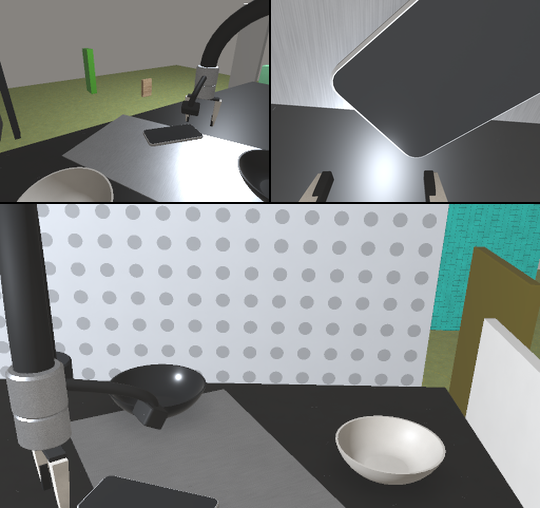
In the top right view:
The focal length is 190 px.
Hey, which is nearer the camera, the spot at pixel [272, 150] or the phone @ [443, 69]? The phone @ [443, 69]
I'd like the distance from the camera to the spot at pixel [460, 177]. 143 mm
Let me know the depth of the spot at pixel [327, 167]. 135 mm
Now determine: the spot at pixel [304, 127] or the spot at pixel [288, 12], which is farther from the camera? The spot at pixel [304, 127]
